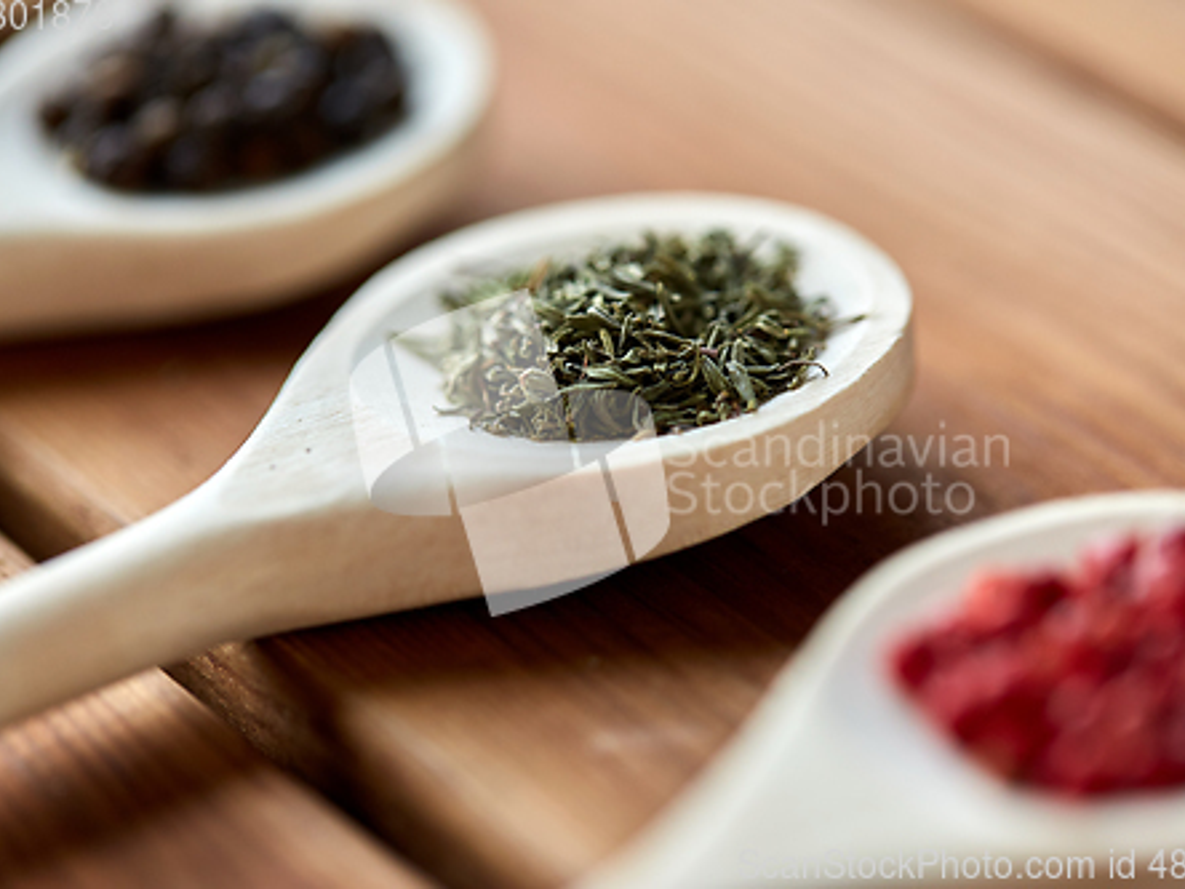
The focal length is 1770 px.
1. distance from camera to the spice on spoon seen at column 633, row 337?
17.4 cm
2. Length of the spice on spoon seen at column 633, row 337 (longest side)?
3.8 cm
